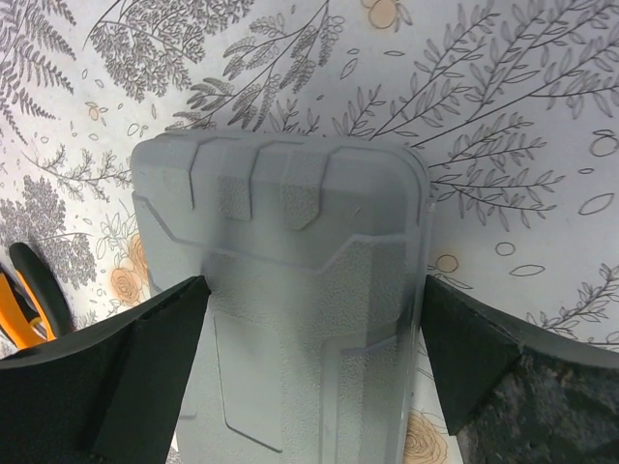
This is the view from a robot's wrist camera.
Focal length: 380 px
Which side of the pliers at (20, 319) is its near side to the gripper, right or left, as the camera sees it?
(1) left
(2) right
(2)
With the camera held level facing north, which way from centre lies the pliers at (20, 319), west or east?
(1) east
(2) west
(2)
